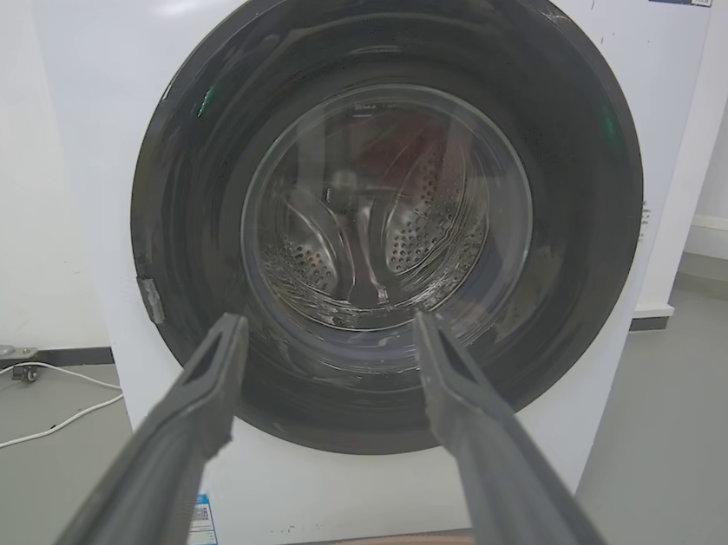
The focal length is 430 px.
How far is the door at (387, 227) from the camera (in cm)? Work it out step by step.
Physical size ≈ 48.7 cm
Endpoints: (130, 227), (639, 227)
Size in pixels = 639 - 130 = 509 px
Distance from the camera = focal length * physical size / size in pixels = 430 * 48.7 / 509 = 41.1 cm
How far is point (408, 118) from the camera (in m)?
0.417
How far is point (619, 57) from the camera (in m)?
0.385
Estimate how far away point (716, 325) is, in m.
1.238
